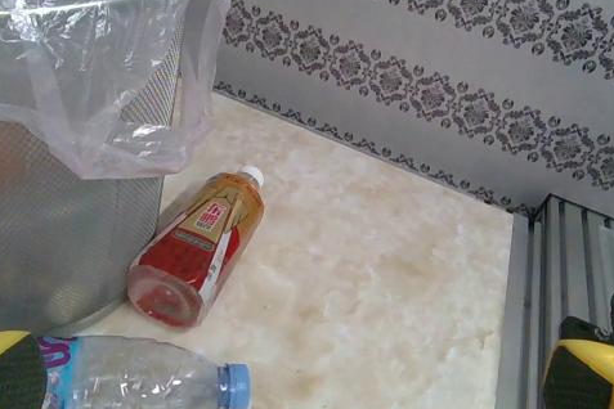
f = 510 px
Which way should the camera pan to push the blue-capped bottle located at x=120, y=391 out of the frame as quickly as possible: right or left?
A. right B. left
A
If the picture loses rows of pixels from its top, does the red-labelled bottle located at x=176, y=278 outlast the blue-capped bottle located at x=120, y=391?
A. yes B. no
B
